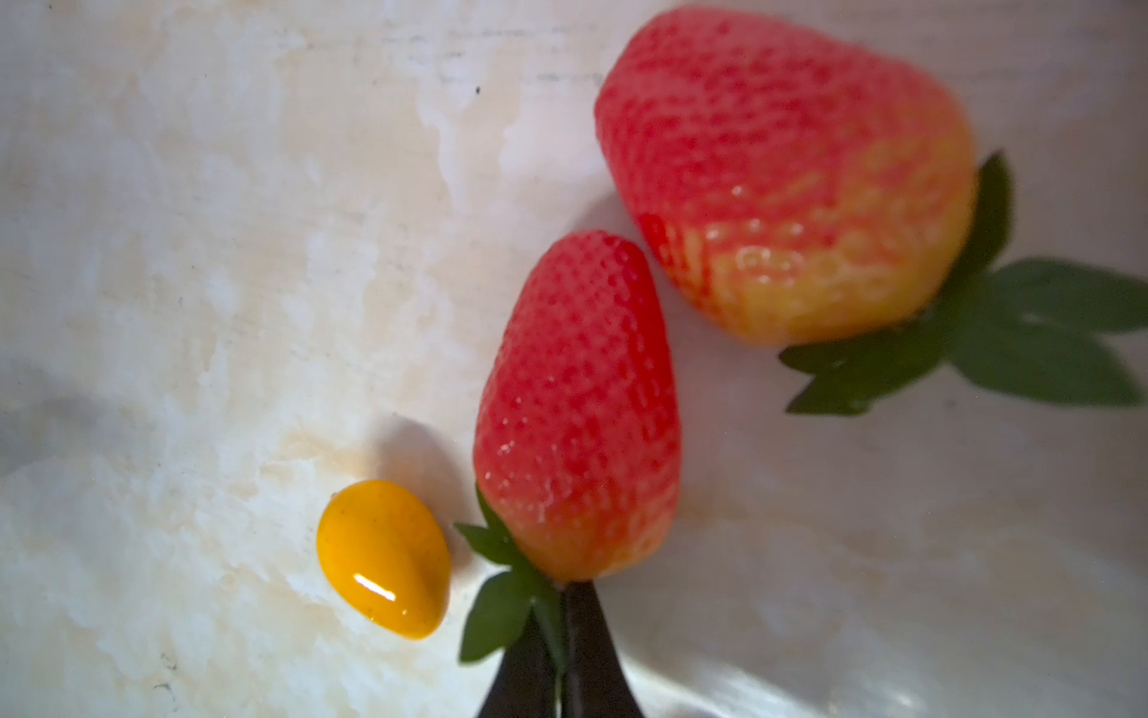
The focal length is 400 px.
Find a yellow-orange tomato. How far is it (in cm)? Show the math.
Location: (384, 559)
Edge pixels: (327, 507), (447, 599)
Size in the image = sqrt((447 - 327)^2 + (599 - 507)^2) = 151 px
Actual size ≈ 3.6 cm
Depth = focal length * actual size / size in the image = 400 * 3.6 / 151 = 9.5 cm
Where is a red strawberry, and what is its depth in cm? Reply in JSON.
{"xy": [787, 148], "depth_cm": 5.5}
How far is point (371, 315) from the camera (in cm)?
11.5
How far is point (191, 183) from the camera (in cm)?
13.8
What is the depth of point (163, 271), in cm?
14.6
